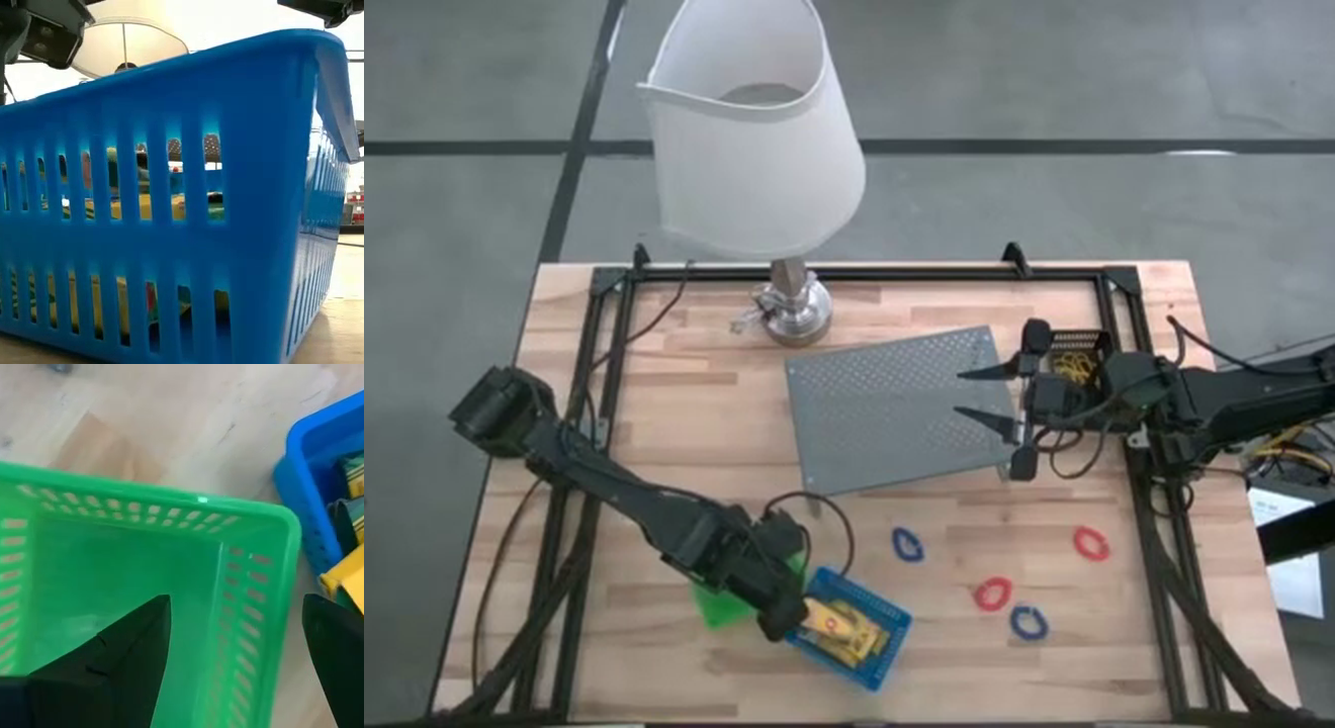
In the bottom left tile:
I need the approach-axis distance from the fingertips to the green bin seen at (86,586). About 1.5 inches.
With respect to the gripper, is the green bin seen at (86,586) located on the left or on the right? My answer: left.
